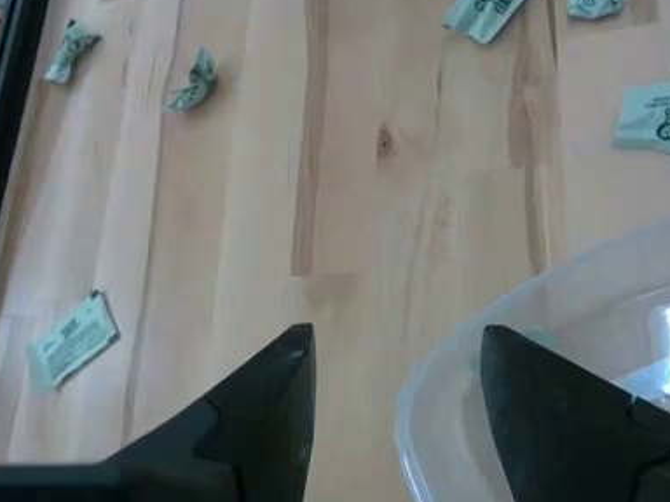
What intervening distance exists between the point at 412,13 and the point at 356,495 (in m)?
0.242

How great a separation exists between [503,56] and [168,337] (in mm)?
225

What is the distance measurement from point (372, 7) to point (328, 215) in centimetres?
12.1

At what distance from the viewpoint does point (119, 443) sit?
301 mm

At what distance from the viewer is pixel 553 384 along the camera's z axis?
0.078 metres

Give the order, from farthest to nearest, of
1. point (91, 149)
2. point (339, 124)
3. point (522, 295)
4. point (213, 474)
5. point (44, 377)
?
point (91, 149)
point (44, 377)
point (339, 124)
point (522, 295)
point (213, 474)

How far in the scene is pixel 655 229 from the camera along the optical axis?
0.224 m

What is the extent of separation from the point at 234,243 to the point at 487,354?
22.0 centimetres

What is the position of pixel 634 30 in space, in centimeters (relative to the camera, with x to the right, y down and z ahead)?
(13.5, -9.9, 24.9)

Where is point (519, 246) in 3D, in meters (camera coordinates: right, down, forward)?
(0.080, -0.002, 0.245)

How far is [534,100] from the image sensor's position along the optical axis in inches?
10.20

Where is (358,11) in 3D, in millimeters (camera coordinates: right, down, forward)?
(13, -133, 313)

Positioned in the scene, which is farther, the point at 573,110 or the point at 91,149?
the point at 91,149

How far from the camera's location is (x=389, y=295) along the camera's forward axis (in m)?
0.262

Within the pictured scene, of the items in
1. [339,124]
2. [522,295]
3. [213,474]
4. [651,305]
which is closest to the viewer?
[213,474]

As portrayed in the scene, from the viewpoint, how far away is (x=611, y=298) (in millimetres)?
224

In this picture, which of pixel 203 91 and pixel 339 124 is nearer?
pixel 339 124

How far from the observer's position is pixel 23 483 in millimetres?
35

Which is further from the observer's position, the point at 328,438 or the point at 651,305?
the point at 328,438

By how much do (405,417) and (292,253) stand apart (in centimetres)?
11.1

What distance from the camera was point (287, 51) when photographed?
0.326 m

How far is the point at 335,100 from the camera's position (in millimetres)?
304
